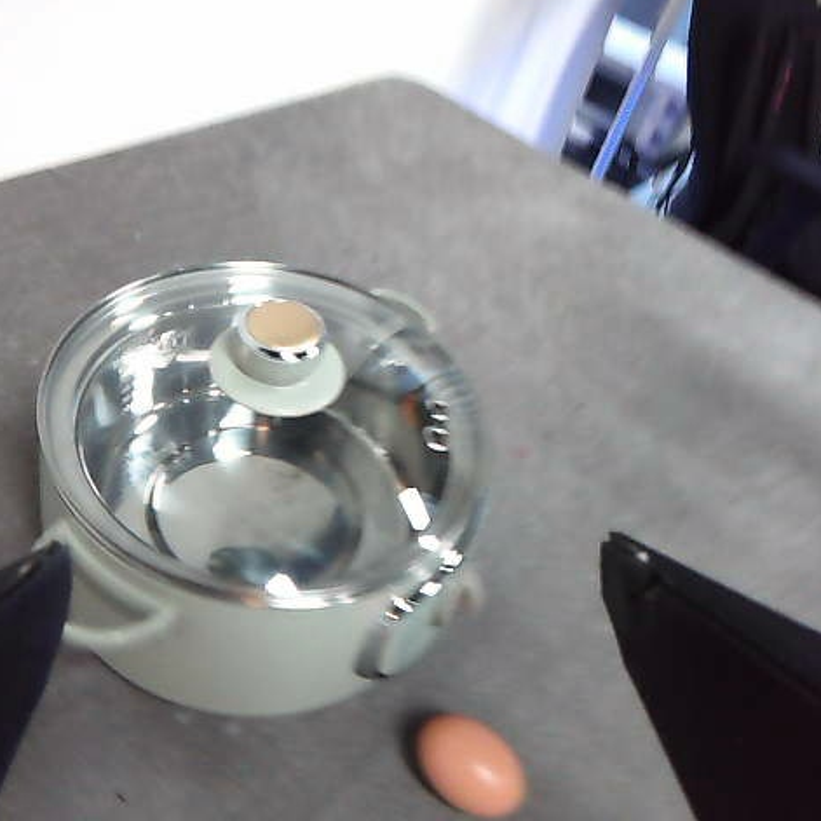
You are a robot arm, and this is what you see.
In the wrist view, the vertical jog that puts the tool tip in line with the egg is ten inches down.
Compared with the fingertips, the egg sits off to the side by three inches right.
Depth-wise, along the approach, the lid lies in front of the fingers by ten inches.
Relative to the gripper, the lid is on the left.
Along the tool axis, the egg sits beyond the tool tip by eight inches.
